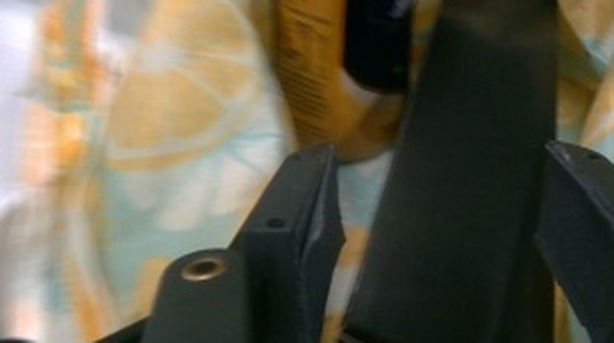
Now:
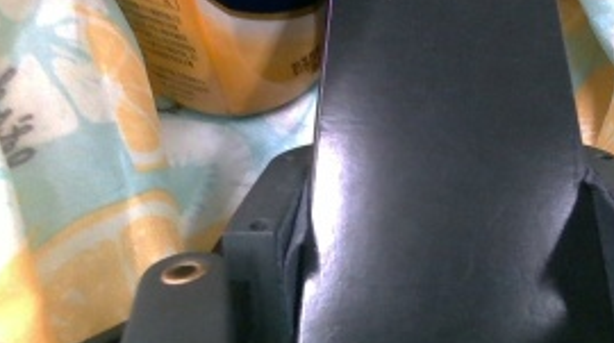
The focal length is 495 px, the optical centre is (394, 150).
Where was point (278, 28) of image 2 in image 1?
[376, 98]
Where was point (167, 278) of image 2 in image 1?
on the gripper
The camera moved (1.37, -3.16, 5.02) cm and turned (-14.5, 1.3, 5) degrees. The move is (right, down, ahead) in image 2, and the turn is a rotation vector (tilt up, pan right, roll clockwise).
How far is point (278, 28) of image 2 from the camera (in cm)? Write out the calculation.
Same point in image 1: (376, 98)
Lens distortion: small
Without the rotation = (376, 98) rotated by (14.5, -1.3, -5) degrees = (353, -33)
Disparity in x = 353 − 278 = 75 px
Pixels from centre = 353 − 394 = -41 px
Depth = (focal length × move right − pixels from centre × move ahead) / disparity = (495 × 1.37 − (-41) × 5.02) / 75 = (678.15 − (-205.82)) / 75 = 883.97 / 75 = 11.8 cm
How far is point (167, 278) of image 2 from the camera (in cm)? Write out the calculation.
Same point in image 1: it moves with the camera, so can't triangulate
Estimated depth ≈ 6.7 cm
